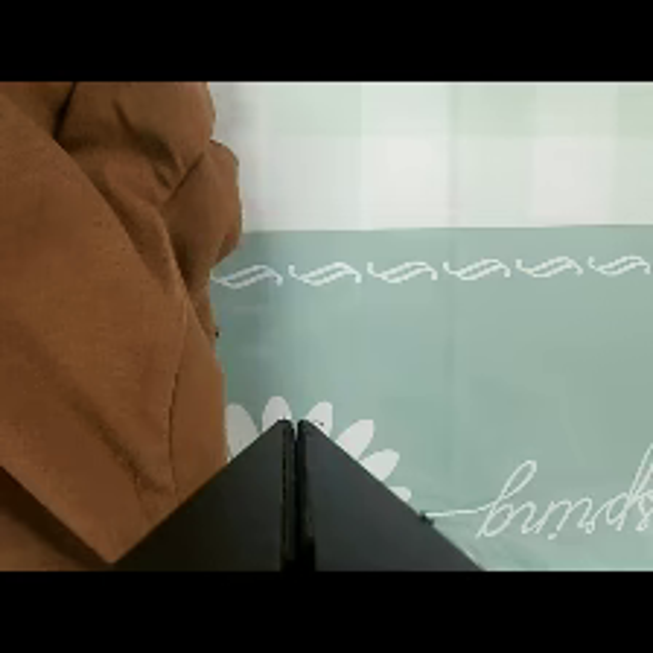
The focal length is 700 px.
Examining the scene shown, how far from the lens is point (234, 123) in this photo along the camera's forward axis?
29.2 cm

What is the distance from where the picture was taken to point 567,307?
12.94 inches

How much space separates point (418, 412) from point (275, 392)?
0.222ft

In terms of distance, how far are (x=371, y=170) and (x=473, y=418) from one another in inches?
4.89

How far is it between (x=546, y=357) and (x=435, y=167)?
10.4 cm

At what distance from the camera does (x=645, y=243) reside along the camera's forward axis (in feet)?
1.084

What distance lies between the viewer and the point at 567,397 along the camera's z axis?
0.336 metres

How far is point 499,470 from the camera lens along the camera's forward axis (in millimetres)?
335

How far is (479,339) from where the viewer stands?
0.324 m

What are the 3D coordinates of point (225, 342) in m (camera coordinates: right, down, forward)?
(-0.034, 0.002, 0.305)

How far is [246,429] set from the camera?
312 mm

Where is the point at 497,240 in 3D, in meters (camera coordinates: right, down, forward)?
(0.088, -0.044, 0.318)

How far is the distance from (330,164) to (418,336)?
8.6 cm

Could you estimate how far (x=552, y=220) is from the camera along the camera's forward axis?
1.054 ft

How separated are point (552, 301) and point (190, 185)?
0.176 m

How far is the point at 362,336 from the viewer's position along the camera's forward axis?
31.5 cm

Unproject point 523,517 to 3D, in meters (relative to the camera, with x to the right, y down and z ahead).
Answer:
(0.107, 0.088, 0.341)
